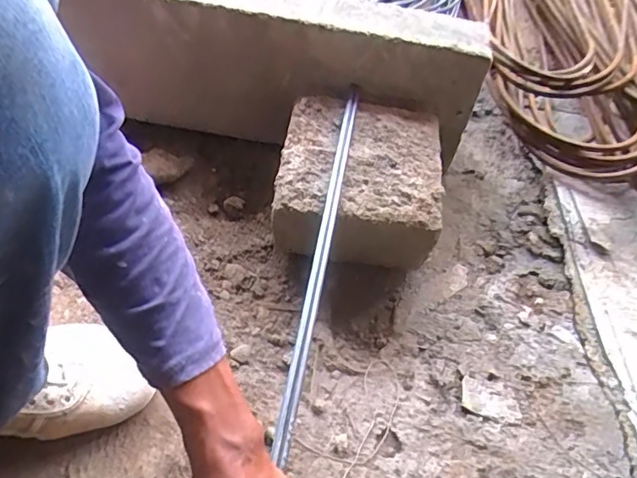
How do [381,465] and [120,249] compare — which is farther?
[381,465]

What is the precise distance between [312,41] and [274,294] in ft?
1.062

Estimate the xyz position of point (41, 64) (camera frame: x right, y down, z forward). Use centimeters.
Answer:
(-8.9, -5.6, 16.6)

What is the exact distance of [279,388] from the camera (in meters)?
0.576

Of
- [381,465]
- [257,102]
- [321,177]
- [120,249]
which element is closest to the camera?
[120,249]

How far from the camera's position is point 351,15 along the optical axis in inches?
26.92

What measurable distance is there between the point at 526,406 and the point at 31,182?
54.4cm

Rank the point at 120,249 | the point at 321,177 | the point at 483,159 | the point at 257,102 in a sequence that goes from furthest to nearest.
1. the point at 483,159
2. the point at 257,102
3. the point at 321,177
4. the point at 120,249

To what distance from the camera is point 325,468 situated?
527mm

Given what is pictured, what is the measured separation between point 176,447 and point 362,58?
1.642ft

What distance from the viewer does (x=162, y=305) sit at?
0.363 metres

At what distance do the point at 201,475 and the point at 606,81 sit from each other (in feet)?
2.435

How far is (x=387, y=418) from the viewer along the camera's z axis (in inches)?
22.41

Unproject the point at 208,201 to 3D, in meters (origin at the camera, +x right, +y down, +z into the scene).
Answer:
(-0.152, -0.052, 0.715)

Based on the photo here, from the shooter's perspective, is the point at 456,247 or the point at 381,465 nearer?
the point at 381,465

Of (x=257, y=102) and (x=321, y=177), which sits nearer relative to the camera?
(x=321, y=177)

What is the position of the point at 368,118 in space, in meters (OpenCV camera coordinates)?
(0.065, -0.156, 0.666)

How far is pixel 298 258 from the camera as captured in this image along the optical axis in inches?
26.43

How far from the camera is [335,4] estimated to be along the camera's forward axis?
68.5 centimetres

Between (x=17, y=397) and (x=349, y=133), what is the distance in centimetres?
45.3

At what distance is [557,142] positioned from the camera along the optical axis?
25.92 inches

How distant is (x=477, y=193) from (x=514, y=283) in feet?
0.545

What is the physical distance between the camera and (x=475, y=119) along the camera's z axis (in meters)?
0.897
